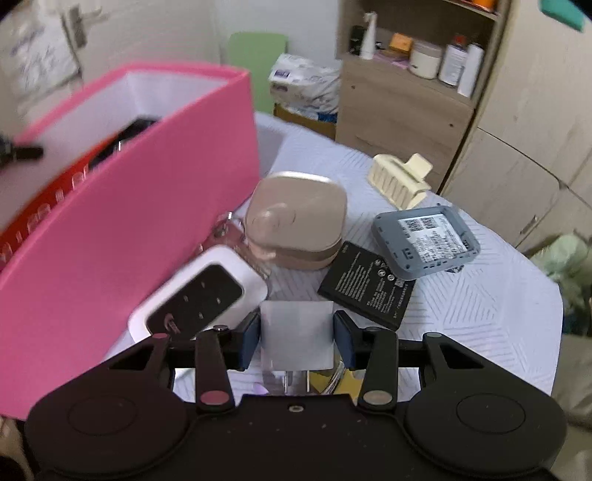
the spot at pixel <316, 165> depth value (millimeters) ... 273
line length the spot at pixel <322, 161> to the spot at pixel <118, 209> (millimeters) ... 207
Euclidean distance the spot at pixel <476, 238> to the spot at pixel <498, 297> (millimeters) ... 64
